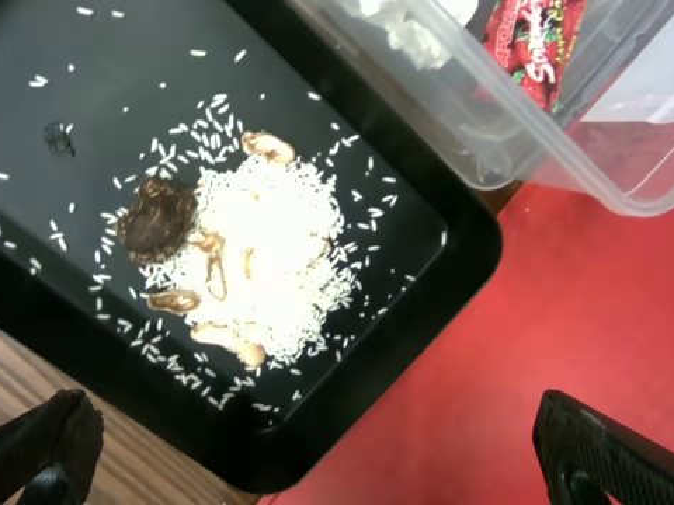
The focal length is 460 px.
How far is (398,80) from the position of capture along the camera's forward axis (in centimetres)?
23.1

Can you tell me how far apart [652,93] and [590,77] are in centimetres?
4.8

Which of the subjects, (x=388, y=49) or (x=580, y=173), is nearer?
(x=580, y=173)

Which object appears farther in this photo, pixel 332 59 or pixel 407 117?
pixel 407 117

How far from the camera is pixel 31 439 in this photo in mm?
72

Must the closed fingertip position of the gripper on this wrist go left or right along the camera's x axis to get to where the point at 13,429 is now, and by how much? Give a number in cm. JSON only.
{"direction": "left", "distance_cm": 4.7}

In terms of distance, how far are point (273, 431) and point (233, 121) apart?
0.576 ft

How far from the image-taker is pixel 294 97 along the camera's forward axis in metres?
0.231

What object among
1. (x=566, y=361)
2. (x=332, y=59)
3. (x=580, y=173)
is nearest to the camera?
(x=580, y=173)

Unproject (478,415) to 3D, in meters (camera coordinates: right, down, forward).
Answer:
(0.089, 0.103, 0.290)

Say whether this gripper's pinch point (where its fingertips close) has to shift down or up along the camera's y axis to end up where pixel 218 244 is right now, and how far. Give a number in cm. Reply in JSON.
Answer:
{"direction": "up", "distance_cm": 3.8}

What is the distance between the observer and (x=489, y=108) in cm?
24.3

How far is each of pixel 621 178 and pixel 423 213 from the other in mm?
99

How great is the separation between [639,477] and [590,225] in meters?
0.241

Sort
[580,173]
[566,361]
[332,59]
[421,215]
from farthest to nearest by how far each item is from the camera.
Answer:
[566,361]
[421,215]
[332,59]
[580,173]

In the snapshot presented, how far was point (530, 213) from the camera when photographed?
0.879 feet

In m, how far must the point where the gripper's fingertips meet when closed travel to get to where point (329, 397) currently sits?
0.169

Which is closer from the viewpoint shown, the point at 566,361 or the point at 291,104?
the point at 291,104

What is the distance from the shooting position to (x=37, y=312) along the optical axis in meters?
0.212

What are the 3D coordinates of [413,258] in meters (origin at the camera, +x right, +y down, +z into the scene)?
(0.043, 0.004, 0.261)

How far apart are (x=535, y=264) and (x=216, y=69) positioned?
0.209m

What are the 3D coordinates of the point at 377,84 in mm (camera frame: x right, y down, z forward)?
(20, -85, 231)

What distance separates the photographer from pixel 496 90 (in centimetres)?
14.5

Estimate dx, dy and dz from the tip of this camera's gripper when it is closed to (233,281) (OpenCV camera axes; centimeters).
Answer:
(-4.9, -1.9, 14.2)

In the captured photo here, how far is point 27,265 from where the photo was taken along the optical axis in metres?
0.223

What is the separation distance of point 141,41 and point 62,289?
5.14 inches

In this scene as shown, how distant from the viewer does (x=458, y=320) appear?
0.274 metres
